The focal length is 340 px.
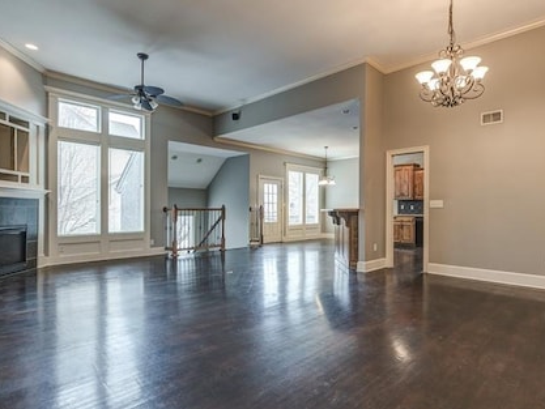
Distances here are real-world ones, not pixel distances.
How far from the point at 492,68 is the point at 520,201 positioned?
1.92 metres

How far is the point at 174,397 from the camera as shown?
6.52ft

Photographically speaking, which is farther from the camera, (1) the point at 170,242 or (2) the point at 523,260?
(1) the point at 170,242

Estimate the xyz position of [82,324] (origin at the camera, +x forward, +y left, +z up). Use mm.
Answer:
(3321, 1733, -1127)

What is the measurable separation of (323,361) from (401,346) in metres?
0.68

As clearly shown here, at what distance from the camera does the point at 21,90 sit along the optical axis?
6028mm

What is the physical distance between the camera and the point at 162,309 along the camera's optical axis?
3.78m

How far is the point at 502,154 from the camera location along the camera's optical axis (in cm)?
445

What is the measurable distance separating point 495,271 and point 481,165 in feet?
5.02

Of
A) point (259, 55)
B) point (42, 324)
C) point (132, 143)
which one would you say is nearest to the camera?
point (42, 324)

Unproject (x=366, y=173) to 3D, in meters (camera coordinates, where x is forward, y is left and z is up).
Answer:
(5.49, -1.58, 0.51)

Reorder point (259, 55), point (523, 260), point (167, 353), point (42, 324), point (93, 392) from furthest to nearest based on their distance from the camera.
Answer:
point (259, 55) → point (523, 260) → point (42, 324) → point (167, 353) → point (93, 392)

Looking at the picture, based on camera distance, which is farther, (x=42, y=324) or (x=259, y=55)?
(x=259, y=55)

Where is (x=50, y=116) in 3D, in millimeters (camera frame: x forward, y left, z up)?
(6654, 3954, 1563)

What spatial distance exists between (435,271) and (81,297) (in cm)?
496

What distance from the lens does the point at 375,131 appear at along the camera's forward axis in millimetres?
5653

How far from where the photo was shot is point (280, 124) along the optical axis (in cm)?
764

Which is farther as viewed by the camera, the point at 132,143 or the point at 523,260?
the point at 132,143

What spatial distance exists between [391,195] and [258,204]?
202 inches

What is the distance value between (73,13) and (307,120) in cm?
424

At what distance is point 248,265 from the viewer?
6.47 m

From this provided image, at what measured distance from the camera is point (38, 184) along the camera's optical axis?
6368mm

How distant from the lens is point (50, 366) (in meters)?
2.48
